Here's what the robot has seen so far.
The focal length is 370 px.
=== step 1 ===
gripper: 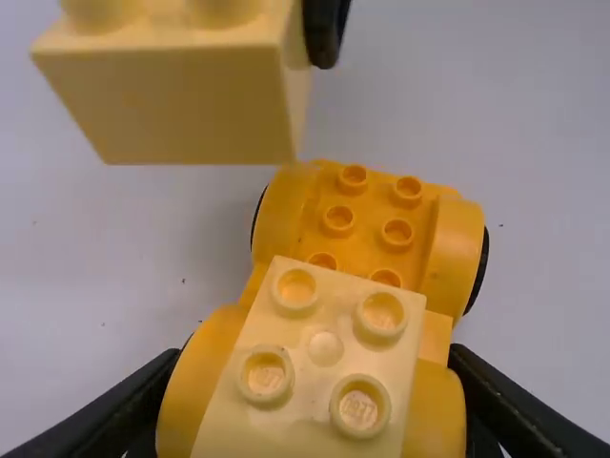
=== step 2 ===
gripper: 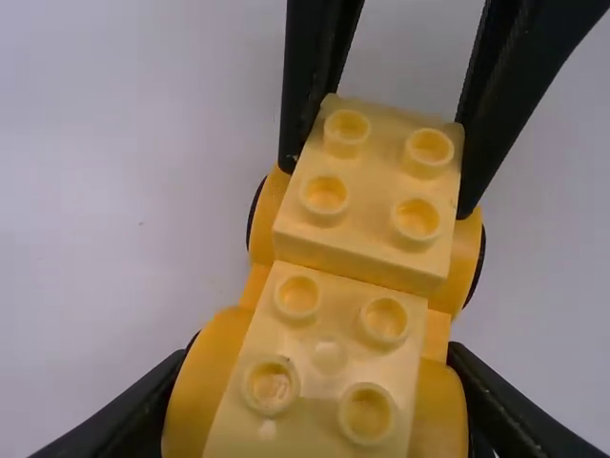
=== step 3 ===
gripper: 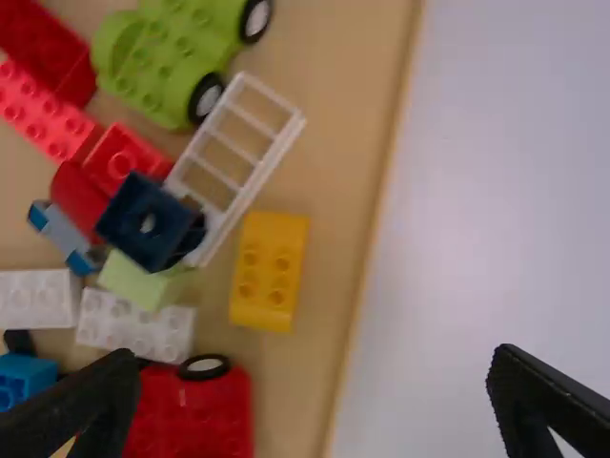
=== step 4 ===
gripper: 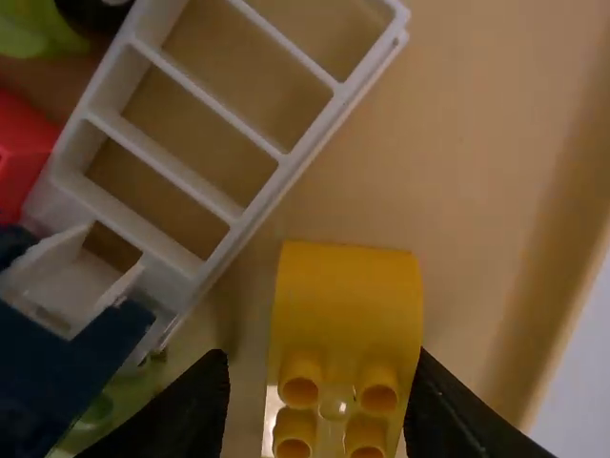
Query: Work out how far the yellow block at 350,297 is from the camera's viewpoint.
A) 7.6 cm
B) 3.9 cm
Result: A
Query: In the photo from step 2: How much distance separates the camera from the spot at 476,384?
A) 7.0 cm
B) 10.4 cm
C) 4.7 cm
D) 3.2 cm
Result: A
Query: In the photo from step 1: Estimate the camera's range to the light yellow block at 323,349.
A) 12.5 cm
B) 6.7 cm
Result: B
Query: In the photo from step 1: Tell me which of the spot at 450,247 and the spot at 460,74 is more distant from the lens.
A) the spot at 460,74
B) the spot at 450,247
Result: A
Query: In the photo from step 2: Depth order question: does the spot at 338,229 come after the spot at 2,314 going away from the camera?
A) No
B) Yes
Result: A
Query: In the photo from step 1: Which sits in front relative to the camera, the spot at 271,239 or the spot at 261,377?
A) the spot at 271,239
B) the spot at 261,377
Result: B
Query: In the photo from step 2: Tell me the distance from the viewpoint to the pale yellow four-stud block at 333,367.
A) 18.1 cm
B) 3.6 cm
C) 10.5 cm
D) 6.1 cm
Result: D
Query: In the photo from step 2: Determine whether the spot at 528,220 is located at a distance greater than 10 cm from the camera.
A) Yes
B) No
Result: A
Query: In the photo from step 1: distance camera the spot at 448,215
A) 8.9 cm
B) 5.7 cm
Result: A
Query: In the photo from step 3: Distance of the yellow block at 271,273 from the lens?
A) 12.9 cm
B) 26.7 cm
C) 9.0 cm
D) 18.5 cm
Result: D
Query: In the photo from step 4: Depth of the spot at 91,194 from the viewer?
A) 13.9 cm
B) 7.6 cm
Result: B
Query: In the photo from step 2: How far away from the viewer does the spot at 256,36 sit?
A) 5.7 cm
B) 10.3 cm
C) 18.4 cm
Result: C
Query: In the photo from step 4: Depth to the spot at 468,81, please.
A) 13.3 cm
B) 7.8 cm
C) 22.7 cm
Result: B
